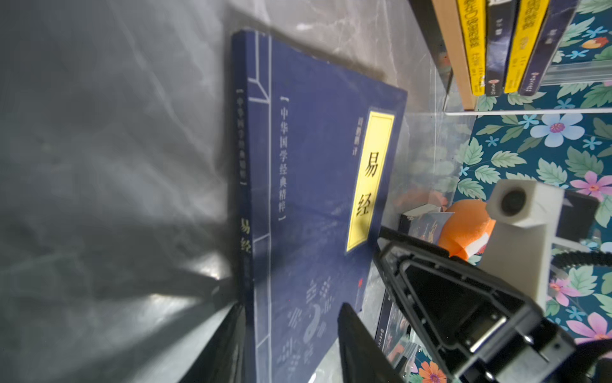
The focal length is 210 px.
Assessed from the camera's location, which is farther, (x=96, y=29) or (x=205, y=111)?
(x=205, y=111)

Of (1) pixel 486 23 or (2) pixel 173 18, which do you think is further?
(1) pixel 486 23

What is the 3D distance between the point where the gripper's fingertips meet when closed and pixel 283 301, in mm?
17

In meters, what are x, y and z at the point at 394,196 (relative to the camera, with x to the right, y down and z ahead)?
(0.114, 0.002, 0.241)

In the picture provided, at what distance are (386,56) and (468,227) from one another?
47.2 centimetres

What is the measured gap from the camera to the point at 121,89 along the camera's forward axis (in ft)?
0.191

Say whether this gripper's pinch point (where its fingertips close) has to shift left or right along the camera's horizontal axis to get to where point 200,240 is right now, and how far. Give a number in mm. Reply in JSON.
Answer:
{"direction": "left", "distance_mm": 36}

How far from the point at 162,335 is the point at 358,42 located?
170 millimetres

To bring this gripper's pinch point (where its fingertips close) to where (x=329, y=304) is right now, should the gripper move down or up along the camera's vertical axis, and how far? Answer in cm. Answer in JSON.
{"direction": "down", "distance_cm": 2.1}

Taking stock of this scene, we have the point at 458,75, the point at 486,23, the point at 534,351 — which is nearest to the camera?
the point at 534,351

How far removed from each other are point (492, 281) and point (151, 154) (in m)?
0.189

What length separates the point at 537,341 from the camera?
0.124m

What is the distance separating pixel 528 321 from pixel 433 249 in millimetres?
71

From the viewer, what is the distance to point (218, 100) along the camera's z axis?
0.255 ft

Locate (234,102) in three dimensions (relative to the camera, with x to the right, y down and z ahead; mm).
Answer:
(-23, -33, 82)

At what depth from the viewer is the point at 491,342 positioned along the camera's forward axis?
0.412 feet

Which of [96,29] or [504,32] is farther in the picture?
[504,32]

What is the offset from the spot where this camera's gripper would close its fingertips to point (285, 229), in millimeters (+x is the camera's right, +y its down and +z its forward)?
(-3, -36, 5)

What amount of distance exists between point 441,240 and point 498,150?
35.5cm

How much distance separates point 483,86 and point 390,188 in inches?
5.65

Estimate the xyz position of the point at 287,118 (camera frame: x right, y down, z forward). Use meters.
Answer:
(-0.003, -0.028, 0.084)

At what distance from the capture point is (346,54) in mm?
124

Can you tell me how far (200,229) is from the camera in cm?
8.3

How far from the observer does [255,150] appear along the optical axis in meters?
0.078

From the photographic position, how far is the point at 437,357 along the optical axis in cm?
13.4

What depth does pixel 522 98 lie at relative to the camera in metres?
0.599

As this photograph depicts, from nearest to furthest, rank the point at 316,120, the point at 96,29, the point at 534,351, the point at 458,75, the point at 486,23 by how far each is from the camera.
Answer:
the point at 96,29 < the point at 316,120 < the point at 534,351 < the point at 486,23 < the point at 458,75
